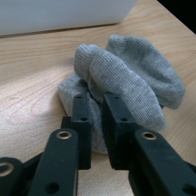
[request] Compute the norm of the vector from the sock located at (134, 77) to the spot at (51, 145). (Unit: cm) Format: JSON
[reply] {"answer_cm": 6.2}
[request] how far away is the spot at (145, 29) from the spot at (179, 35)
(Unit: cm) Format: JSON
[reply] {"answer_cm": 10.8}
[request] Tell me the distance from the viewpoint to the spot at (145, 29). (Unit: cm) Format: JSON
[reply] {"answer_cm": 29.7}
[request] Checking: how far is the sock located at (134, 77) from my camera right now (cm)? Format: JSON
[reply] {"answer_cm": 10.3}
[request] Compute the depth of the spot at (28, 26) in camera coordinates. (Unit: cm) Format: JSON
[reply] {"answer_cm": 14.5}
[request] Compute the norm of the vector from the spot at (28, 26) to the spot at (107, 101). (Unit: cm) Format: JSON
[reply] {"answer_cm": 10.4}
